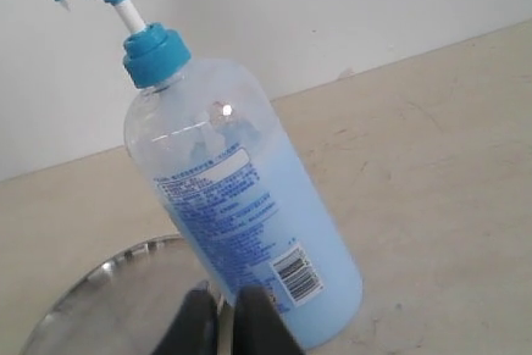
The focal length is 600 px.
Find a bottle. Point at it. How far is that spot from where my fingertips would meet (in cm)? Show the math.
Where the fingertips would meet: pixel (225, 331), depth ≈ 12.0 cm
Bottle: pixel (208, 140), depth ≈ 31.9 cm
Ahead = object depth − fingertip depth = 31.9 − 12.0 = 19.9 cm
Right of the fingertips ≈ -1.0 cm
Down from the fingertips ≈ -4.8 cm
Total distance = √(ahead² + right² + down²) = √(19.9² + (-1.0)² + (-4.8)²) = 20.5 cm
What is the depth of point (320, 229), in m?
0.363
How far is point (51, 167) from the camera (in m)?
0.999
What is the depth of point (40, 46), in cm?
82.5
